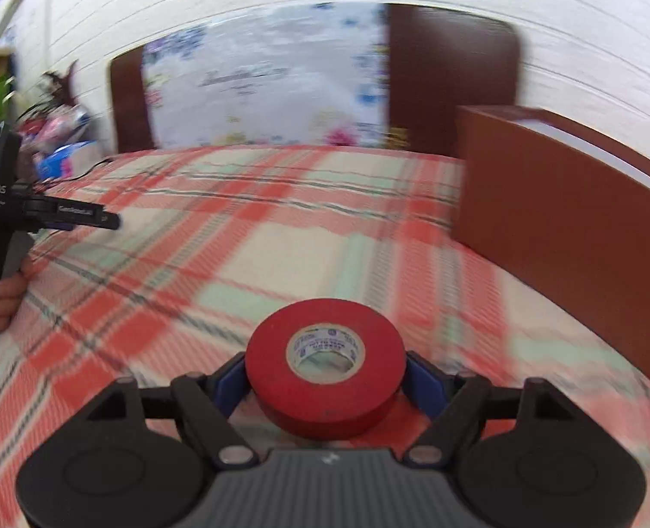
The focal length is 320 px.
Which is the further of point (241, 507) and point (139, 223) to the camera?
point (139, 223)

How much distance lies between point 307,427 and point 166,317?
11.5 centimetres

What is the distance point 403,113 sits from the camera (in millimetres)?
419

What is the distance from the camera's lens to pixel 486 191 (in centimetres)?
18.8

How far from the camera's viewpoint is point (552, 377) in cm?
12.3

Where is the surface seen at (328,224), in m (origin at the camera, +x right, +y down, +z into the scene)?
(0.003, -0.031, 0.252)

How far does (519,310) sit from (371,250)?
0.352ft

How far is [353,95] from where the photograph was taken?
1.402 feet

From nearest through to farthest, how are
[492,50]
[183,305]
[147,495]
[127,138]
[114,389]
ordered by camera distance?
[147,495] → [114,389] → [183,305] → [492,50] → [127,138]

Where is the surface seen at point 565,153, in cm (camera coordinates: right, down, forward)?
(12.7, -6.2, 12.8)

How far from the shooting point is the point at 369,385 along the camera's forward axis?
101 mm

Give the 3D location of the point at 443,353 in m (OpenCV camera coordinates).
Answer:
(0.058, 0.043, 0.144)

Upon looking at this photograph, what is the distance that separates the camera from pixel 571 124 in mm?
230

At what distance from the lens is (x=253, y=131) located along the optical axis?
50.6 cm

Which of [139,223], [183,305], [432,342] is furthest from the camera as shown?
[139,223]

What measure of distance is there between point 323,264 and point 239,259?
57mm

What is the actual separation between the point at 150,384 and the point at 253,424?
60 millimetres

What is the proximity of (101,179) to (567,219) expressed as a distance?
1.895 ft

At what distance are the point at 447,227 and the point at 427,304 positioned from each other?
0.10 m

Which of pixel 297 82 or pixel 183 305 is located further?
pixel 297 82

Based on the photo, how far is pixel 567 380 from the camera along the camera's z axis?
120mm

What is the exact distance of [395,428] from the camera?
0.338 ft

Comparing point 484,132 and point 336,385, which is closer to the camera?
point 336,385
